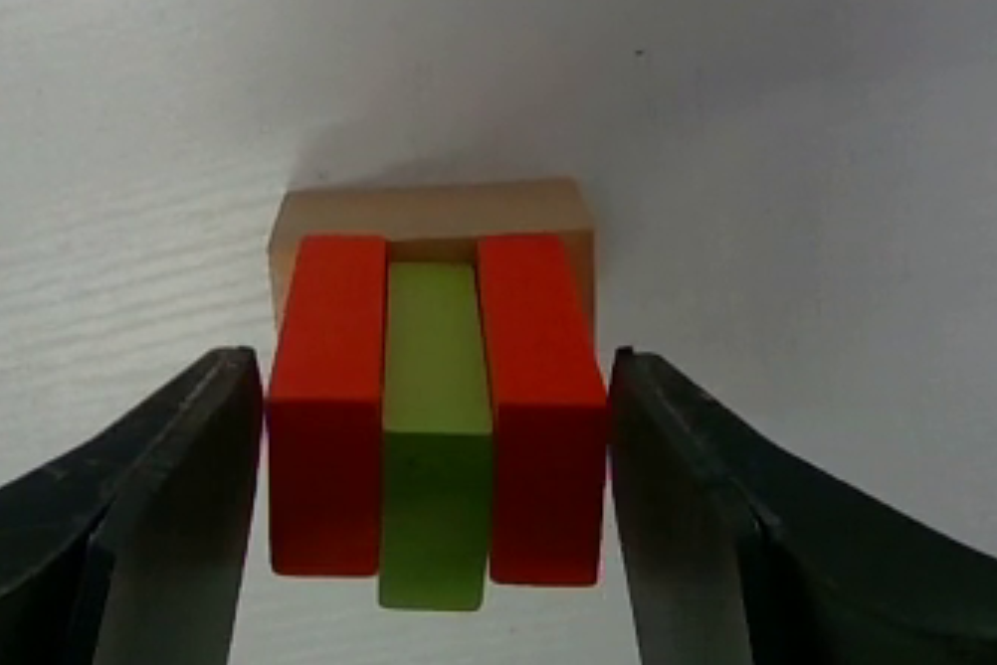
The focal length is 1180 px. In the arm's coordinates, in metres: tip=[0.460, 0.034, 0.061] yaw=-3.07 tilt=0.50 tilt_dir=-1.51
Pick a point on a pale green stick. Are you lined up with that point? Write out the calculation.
Pale green stick: at (434, 472)
Going straight down, the gripper lands at: (428, 377)
Error right in the image ≈ 0.001 m
Error up in the image ≈ -0.002 m
Image right, in the arm's axes = (cos(yaw), sin(yaw)) = (cos(-3.07), sin(-3.07)) = (-0.997, -0.072)
Image up, in the arm's axes = (-sin(yaw), cos(yaw)) = (0.072, -0.997)
Move = error right × image right + error up × image up = 0.001 × (-0.997, -0.072) + (-0.002) × (0.072, -0.997) = (-0.001, 0.002) m
Target = tip + move = (0.460, 0.034) + (-0.001, 0.002) = (0.459, 0.036) m
Distance to move = √((-0.001)² + 0.002²) = 0.002 m
Lined up (within 0.02 m)? 0.002 < 0.02, so yes
